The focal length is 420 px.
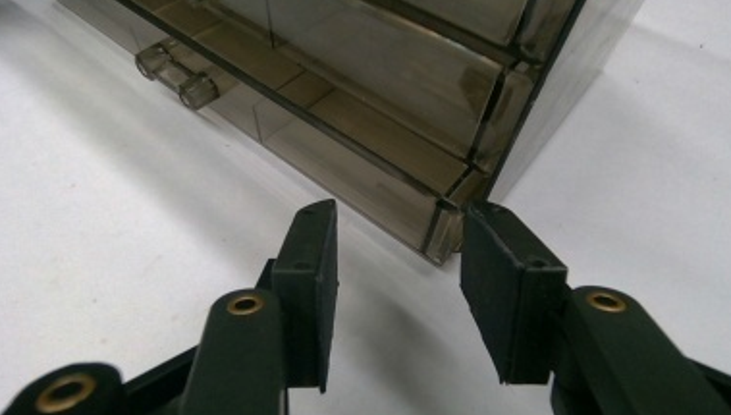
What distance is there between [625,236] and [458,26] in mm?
103

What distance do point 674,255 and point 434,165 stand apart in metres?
0.100

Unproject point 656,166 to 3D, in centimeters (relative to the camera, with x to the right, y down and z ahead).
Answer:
(11.4, -1.6, 16.3)

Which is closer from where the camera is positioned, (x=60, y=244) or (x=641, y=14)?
(x=60, y=244)

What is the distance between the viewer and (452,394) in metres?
0.113

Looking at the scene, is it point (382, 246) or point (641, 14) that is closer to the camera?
point (382, 246)

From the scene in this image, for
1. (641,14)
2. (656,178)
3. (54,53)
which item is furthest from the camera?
(641,14)

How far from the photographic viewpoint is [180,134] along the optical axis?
0.529 ft

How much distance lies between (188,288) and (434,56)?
96mm

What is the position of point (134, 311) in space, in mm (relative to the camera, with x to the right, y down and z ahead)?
(-68, 30, 122)

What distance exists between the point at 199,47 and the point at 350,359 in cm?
10.9

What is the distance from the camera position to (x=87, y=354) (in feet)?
0.376

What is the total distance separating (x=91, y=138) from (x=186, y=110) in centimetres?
3.6

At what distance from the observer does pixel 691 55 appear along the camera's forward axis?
0.208 m

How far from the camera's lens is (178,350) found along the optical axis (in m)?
0.116

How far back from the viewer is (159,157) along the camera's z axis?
155mm

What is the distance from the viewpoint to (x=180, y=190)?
147mm

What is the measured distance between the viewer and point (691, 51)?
8.28 inches

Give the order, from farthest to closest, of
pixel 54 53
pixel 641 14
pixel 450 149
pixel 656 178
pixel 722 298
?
pixel 641 14 → pixel 54 53 → pixel 656 178 → pixel 722 298 → pixel 450 149

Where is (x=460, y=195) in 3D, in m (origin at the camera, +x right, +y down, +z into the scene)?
(0.022, -0.003, 0.096)

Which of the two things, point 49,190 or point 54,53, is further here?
point 54,53

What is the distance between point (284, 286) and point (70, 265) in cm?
10.4

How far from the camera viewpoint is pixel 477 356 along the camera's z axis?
0.391 ft
